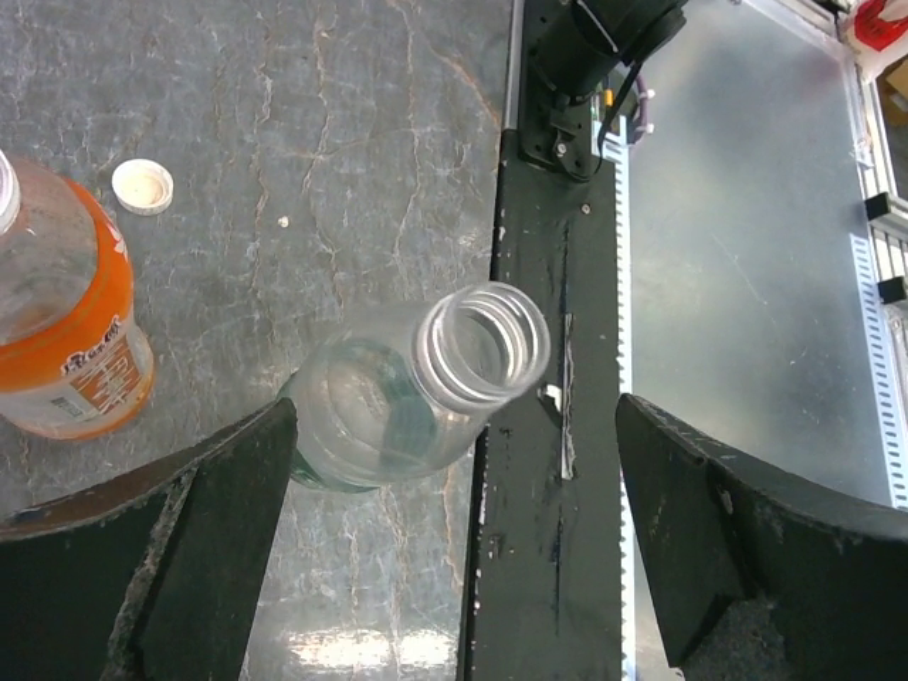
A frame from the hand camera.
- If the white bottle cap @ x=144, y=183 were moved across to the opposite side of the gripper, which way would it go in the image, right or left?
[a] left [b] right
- b
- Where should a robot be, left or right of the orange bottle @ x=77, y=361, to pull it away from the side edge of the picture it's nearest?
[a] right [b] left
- a
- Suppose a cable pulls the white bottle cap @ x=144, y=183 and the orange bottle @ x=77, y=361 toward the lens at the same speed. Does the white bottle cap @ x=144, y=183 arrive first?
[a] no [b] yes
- a
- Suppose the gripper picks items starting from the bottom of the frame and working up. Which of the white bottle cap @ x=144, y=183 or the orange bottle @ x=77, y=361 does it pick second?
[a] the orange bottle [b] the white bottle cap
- b
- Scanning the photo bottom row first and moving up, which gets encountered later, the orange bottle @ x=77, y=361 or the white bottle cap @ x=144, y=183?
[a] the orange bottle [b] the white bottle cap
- b
